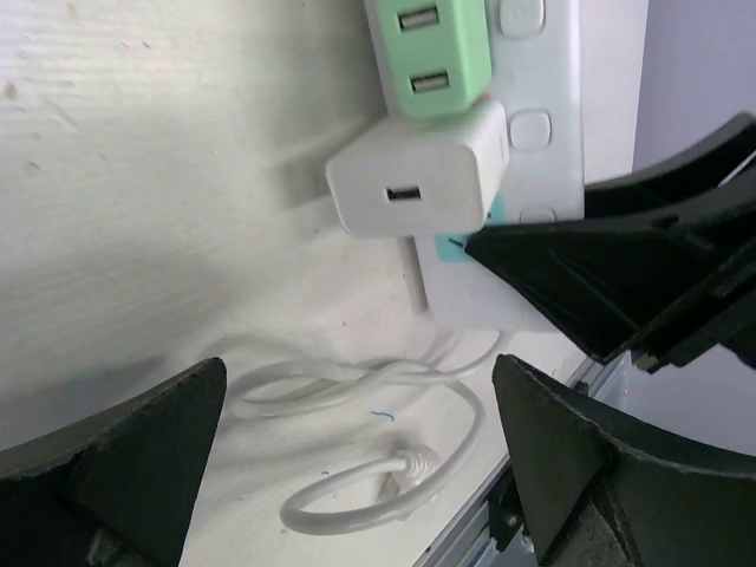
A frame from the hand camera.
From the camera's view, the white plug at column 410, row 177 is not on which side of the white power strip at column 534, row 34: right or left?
Right.
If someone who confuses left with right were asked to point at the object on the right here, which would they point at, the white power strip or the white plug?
The white plug.
